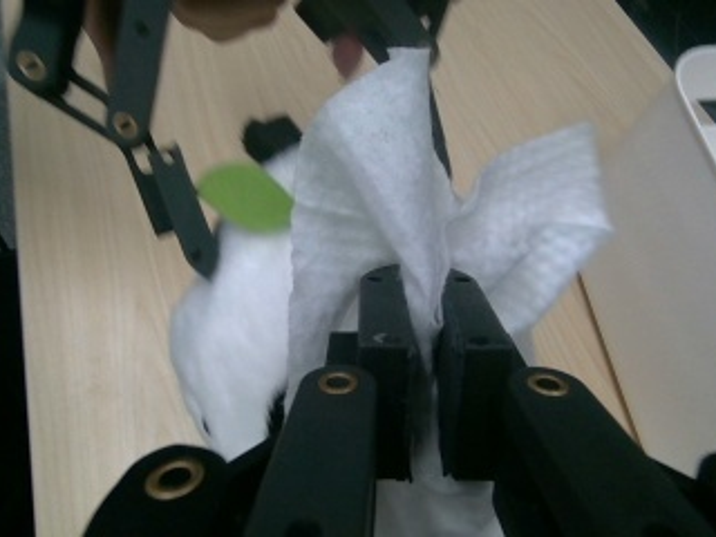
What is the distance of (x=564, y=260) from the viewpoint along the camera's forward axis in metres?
0.114

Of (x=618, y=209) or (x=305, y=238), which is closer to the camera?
(x=305, y=238)

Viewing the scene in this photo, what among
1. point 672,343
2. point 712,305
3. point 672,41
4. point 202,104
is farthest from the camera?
point 672,41

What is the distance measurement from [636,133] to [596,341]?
14.4 centimetres

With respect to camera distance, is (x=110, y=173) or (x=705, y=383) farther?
(x=110, y=173)

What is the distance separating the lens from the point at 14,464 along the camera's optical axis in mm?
361

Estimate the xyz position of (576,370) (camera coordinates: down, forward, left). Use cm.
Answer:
(7.0, 33.2, -15.0)

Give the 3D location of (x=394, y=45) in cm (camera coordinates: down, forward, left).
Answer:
(-7.1, 15.4, -1.2)

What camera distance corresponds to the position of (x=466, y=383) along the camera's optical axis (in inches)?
2.93

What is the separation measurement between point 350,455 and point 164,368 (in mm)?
277

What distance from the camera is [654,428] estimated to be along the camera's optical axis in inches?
11.48

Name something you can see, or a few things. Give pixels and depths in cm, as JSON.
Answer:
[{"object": "white wipe", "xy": [394, 211], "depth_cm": 10.3}]

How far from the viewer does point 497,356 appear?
7.4 cm

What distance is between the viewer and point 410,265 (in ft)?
0.324

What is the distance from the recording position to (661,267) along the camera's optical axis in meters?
0.276

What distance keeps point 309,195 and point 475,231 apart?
4.2 cm

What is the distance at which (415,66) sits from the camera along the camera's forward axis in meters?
0.117

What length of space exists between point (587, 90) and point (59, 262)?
472 mm
